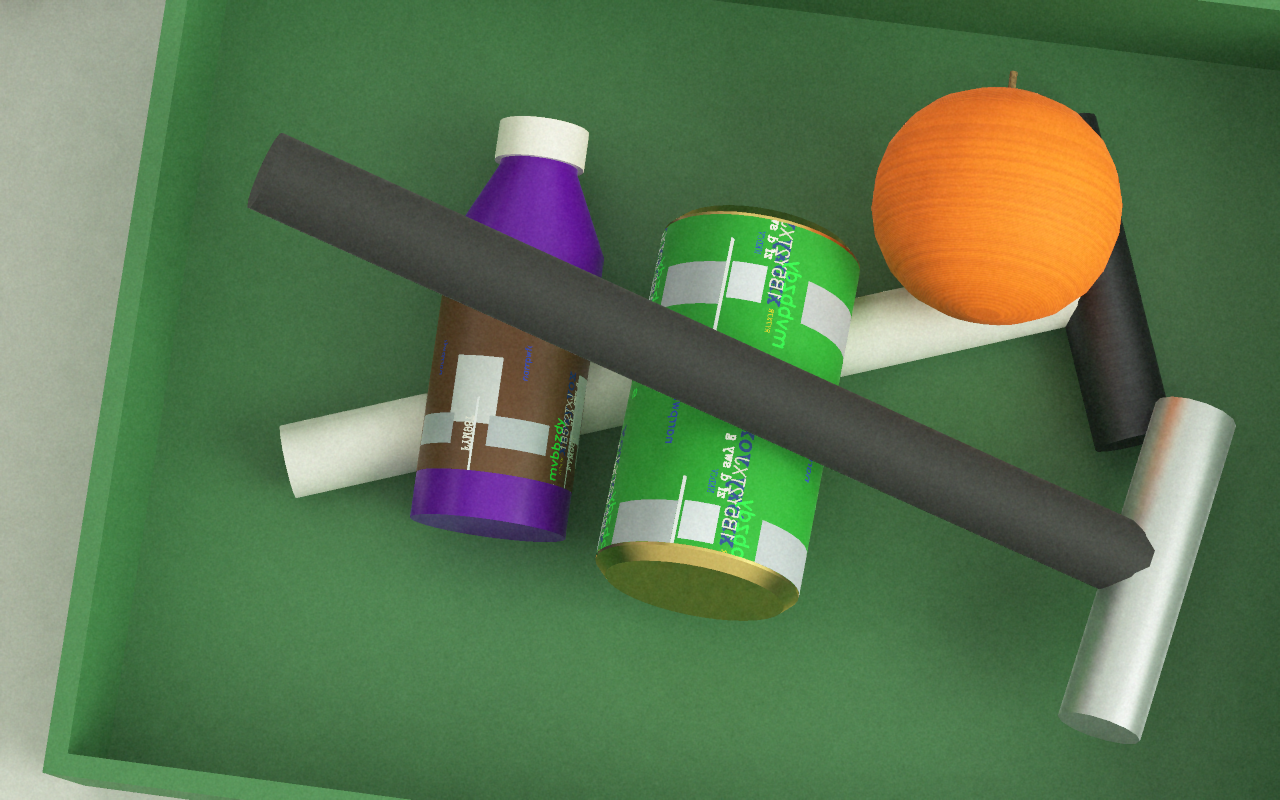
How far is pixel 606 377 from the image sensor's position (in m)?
1.184

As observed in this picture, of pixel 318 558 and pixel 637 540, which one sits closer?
pixel 637 540

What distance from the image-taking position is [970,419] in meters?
1.205

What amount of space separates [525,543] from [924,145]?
19.5 centimetres

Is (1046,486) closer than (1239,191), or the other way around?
(1046,486)

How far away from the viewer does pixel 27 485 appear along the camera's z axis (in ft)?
3.980

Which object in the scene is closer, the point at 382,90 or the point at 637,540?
the point at 637,540

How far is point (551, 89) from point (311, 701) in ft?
0.732

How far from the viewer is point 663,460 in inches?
44.46

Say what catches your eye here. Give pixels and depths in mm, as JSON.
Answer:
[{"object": "hammer", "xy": [812, 418], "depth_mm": 1110}, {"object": "bottle", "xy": [505, 373], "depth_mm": 1159}]

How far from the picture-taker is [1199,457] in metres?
1.152

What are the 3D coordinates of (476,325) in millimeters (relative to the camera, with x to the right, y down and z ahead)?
(-53, -24, 1164)

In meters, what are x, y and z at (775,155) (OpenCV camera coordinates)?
(0.046, -0.083, 1.221)

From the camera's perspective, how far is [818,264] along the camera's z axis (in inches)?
45.40

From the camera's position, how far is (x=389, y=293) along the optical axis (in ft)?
3.991

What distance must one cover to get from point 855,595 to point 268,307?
0.221m

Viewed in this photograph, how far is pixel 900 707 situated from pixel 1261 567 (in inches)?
5.08

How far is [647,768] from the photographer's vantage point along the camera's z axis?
1.189 meters
